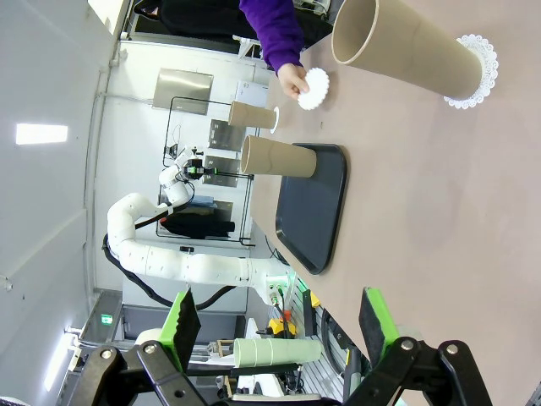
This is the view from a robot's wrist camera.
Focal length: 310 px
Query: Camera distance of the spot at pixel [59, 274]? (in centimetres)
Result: 294.4
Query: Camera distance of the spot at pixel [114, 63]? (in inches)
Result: 141.8
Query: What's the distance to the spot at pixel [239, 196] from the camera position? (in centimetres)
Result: 447.7
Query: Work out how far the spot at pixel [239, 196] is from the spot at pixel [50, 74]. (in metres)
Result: 3.043
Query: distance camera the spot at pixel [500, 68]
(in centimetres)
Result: 23.4
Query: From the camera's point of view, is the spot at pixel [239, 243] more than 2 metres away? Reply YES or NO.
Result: YES
